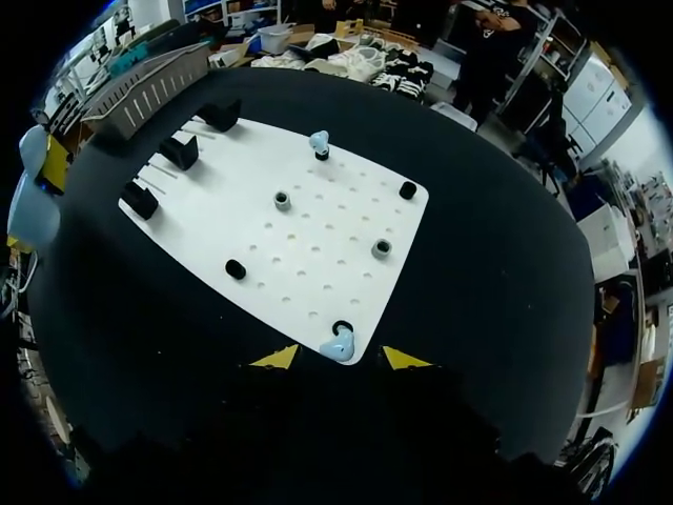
* **the light blue earbud at (337, 345) depth:** 10.4 centimetres.
* **pixel (321, 193) depth:** 16.8 centimetres.
* **pixel (343, 388) depth:** 13.3 centimetres.
* **pixel (287, 235) depth:** 15.4 centimetres.
* **pixel (201, 137) depth:** 18.1 centimetres.
* **pixel (309, 321) depth:** 13.8 centimetres.
* **pixel (424, 308) z distance from camera:** 15.5 centimetres.
* **pixel (531, 283) depth:** 17.5 centimetres.
